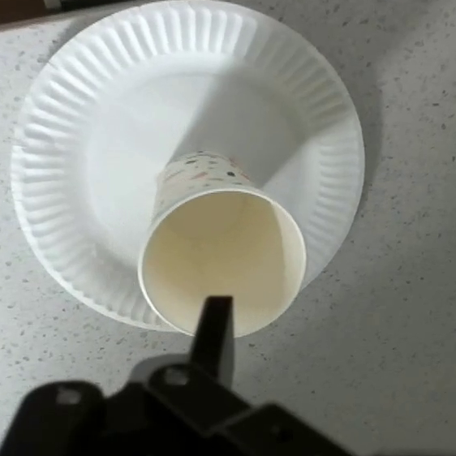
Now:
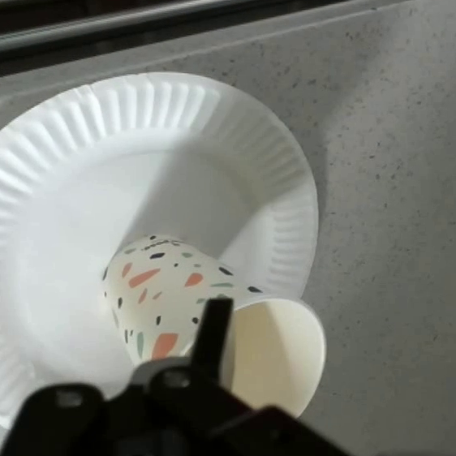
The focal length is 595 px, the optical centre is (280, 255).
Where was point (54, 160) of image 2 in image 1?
[113, 71]
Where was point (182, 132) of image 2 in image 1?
[227, 58]
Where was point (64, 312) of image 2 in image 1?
[124, 207]
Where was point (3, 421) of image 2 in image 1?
[68, 286]
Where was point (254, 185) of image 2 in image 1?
[299, 116]
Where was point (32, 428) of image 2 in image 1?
on the gripper
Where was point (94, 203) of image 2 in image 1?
[150, 114]
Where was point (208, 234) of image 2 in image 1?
[257, 159]
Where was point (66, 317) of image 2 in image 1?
[126, 212]
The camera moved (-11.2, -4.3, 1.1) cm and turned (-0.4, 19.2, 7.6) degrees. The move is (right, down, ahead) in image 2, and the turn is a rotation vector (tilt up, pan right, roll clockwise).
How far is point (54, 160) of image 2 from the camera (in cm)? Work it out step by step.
Match in image 1: (113, 71)
Lens distortion: small
With the camera's turn undone = (113, 71) rotated by (0.4, -19.2, -7.6) degrees = (-165, 75)
Disparity in x = -165 - 54 = -219 px
Pixels from centre = -165 - 280 = -445 px
Depth = (focal length × move right - pixels from centre × move ahead) / disparity = (595 × (-11.2) - (-445) × 1.1) / (-219) = (-6664 - (-489.5)) / (-219) = -6174.5 / (-219) = 28.2 cm
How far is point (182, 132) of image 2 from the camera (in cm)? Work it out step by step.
Match in image 1: (227, 58)
Lens distortion: small
With the camera's turn undone = (227, 58) rotated by (0.4, -19.2, -7.6) degrees = (-18, 57)
Disparity in x = -18 - 182 = -200 px
Pixels from centre = -18 - 280 = -298 px
Depth = (focal length × move right - pixels from centre × move ahead) / disparity = (595 × (-11.2) - (-298) × 1.1) / (-200) = (-6664 - (-327.8)) / (-200) = -6336.2 / (-200) = 31.7 cm
